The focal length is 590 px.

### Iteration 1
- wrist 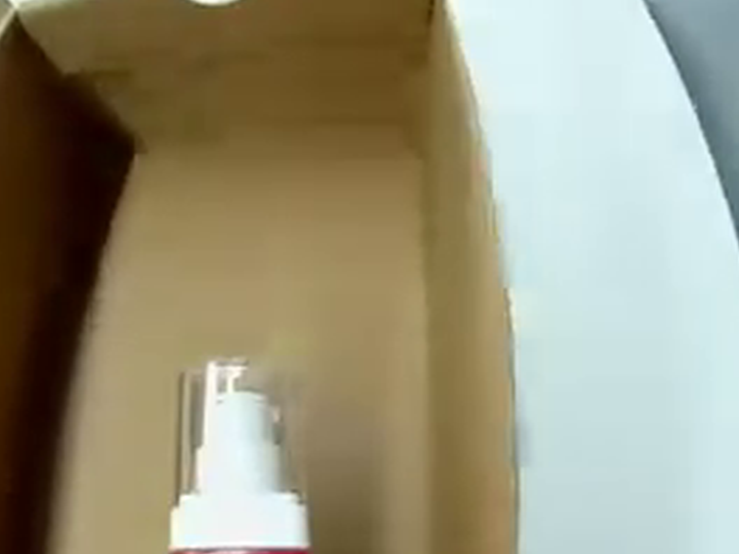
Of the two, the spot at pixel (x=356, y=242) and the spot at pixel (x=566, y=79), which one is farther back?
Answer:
The spot at pixel (x=566, y=79).
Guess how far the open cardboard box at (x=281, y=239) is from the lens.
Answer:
23.4 centimeters.
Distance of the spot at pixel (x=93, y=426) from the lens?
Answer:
19.0 centimeters.

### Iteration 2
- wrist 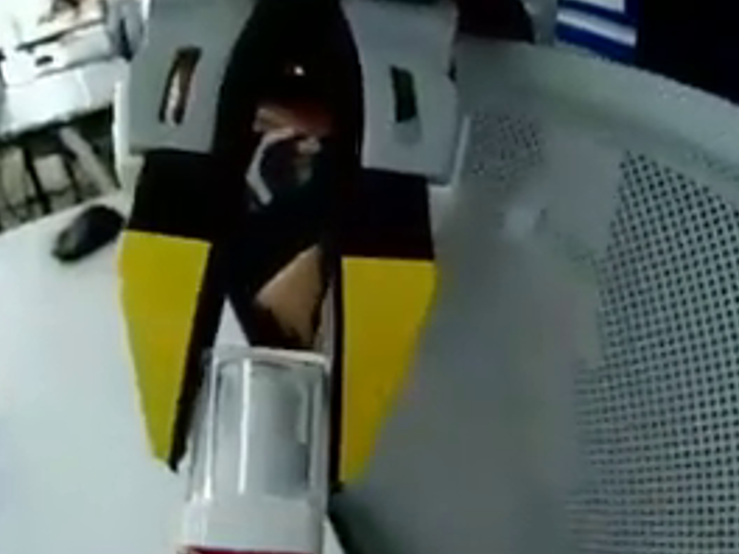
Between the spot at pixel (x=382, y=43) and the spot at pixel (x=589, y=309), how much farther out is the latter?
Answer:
6.6 centimeters.
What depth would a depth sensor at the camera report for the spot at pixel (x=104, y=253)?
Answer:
59.6 centimeters.
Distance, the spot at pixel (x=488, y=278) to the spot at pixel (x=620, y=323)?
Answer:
6.8 centimeters.
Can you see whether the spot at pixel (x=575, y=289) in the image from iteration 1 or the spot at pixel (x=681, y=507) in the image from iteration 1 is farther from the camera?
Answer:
The spot at pixel (x=575, y=289) in the image from iteration 1.
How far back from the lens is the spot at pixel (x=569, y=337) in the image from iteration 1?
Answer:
22.6 centimeters.

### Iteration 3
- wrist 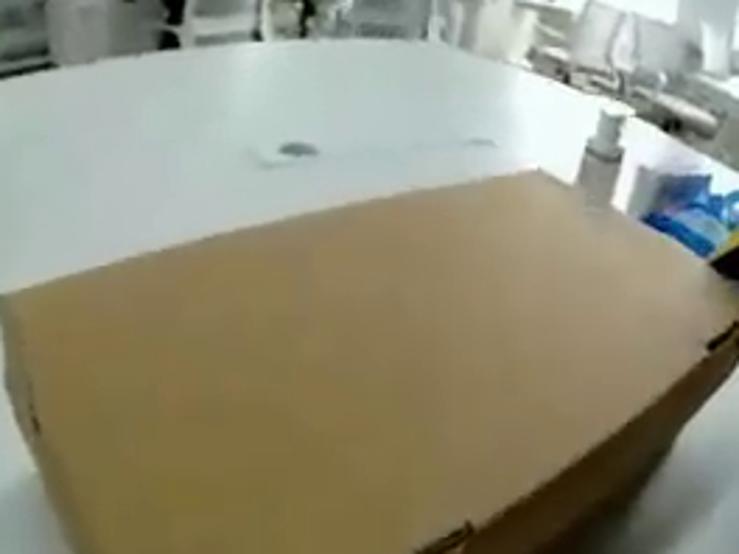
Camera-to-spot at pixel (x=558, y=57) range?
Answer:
407.1 centimeters.
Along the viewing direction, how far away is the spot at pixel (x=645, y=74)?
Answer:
353.7 centimeters.
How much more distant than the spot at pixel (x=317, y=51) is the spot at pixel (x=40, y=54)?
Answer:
154.8 centimeters.
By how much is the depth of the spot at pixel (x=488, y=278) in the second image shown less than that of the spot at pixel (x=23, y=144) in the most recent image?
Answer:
30.3 centimeters.
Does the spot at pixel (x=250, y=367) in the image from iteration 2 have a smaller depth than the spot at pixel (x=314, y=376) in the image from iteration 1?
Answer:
Yes.
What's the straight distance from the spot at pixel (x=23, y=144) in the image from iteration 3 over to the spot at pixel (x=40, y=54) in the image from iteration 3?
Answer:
258.2 centimeters.
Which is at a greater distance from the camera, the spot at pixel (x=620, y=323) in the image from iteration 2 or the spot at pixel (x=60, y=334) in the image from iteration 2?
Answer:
The spot at pixel (x=60, y=334) in the image from iteration 2.
